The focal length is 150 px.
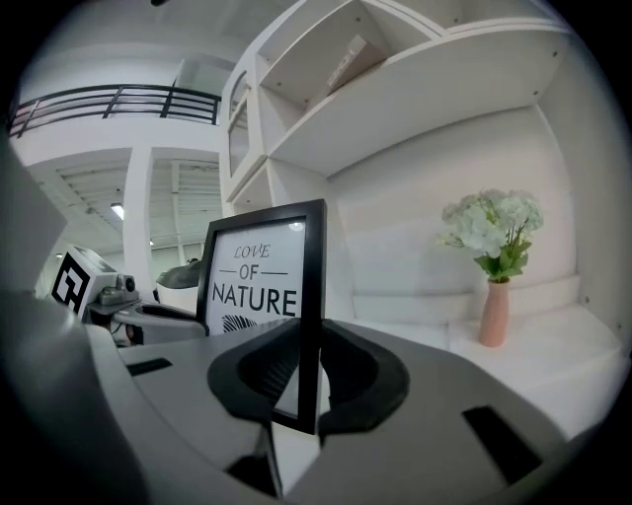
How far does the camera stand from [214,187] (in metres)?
2.449

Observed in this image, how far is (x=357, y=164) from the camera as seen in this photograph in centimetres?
42.7

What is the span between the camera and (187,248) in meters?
3.740

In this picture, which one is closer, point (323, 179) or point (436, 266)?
point (436, 266)

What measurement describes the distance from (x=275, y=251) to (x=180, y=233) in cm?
465.3

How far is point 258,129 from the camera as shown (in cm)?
31.4

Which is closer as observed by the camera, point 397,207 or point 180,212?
point 397,207

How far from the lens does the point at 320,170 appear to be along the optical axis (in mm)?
444

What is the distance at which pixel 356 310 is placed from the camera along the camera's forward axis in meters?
0.482

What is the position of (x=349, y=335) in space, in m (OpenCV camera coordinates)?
(0.021, 0.051, 0.080)

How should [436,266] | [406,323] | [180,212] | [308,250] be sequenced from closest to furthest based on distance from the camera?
[308,250] → [436,266] → [406,323] → [180,212]

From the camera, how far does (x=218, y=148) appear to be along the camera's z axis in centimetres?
144.1

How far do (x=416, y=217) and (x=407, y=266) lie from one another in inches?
5.44

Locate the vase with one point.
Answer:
[495,316]

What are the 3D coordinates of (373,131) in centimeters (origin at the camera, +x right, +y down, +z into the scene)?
(13.8, -27.5, 28.1)

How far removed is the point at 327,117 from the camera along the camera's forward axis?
0.753 ft

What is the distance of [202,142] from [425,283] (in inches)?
91.63

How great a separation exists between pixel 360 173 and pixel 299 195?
214 millimetres
